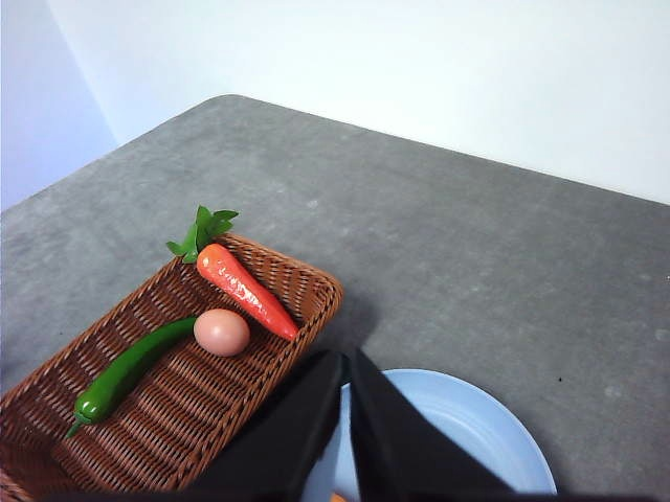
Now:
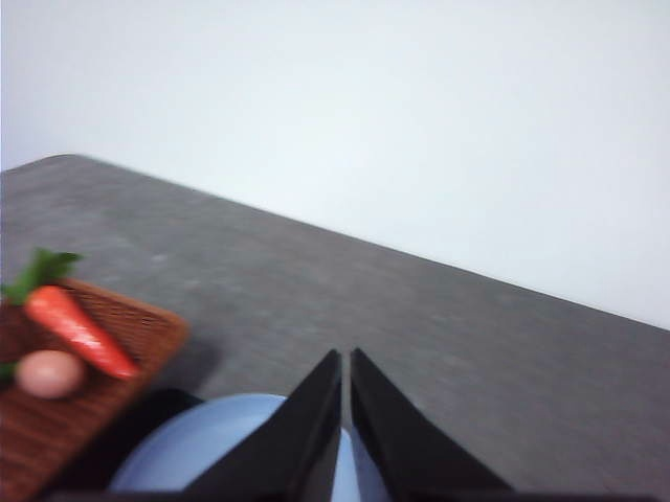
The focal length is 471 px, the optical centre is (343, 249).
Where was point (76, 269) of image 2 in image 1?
[238, 221]
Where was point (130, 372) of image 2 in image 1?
[291, 332]
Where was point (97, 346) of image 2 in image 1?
[260, 305]
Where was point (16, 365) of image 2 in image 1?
[195, 321]
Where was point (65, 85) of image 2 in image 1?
[215, 23]
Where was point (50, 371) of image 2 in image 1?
[222, 330]
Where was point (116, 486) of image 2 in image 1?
hidden
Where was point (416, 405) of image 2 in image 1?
[612, 390]
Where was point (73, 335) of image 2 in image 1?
[238, 293]
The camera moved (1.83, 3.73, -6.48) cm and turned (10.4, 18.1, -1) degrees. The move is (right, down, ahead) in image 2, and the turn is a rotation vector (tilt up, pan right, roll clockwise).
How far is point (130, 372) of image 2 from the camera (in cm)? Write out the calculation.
Match in image 1: (291, 332)
Lens distortion: small
Corrected for the turn = (291, 332) rotated by (-10.4, -18.1, 1) degrees = (119, 435)
Disparity in y = 435 - 372 = 63 px
Pixels from centre = 435 - 249 = 186 px
Depth = (focal length * move down - pixels from centre * move ahead) / disparity = (471 * 3.73 - 186 * (-6.48)) / 63 = (1756.83 - (-1205.28)) / 63 = 2962.11 / 63 = 47.0 cm
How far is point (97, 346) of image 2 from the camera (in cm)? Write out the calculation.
Match in image 1: (260, 305)
Lens distortion: small
Corrected for the turn = (260, 305) rotated by (-10.4, -18.1, 1) degrees = (82, 405)
Disparity in y = 405 - 346 = 59 px
Pixels from centre = 405 - 249 = 156 px
Depth = (focal length * move down - pixels from centre * move ahead) / disparity = (471 * 3.73 - 156 * (-6.48)) / 59 = (1756.83 - (-1010.88)) / 59 = 2767.71 / 59 = 46.9 cm
